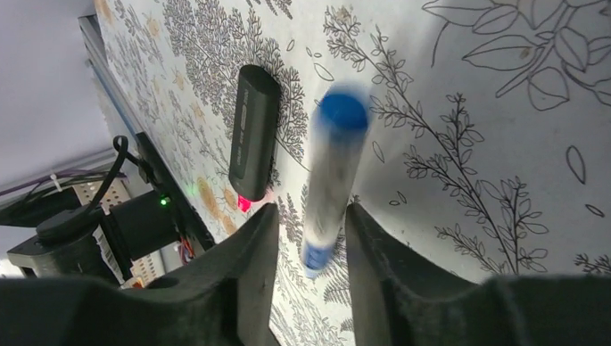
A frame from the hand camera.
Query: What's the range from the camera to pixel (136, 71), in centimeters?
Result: ~37.3 cm
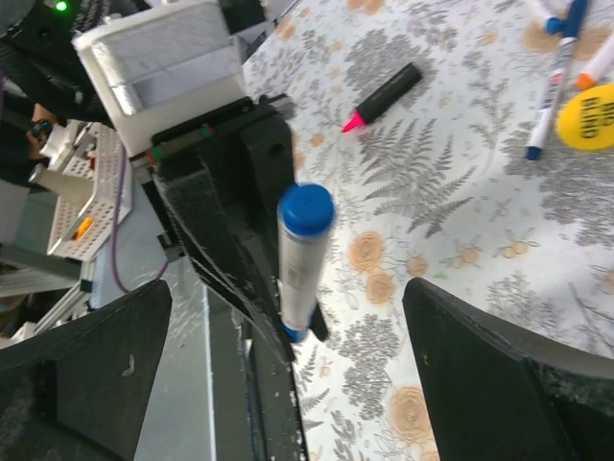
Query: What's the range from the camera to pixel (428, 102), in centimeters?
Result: ~41.0 cm
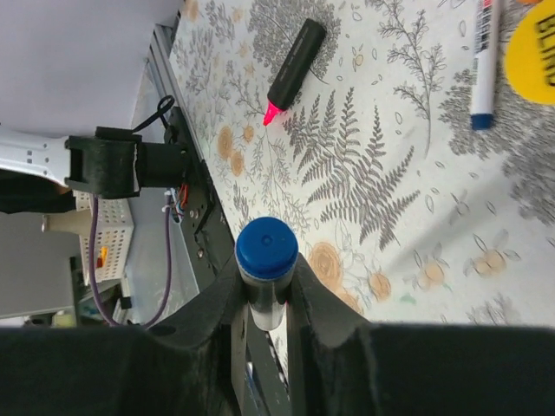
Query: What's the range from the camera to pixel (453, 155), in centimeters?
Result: ~21.4 cm
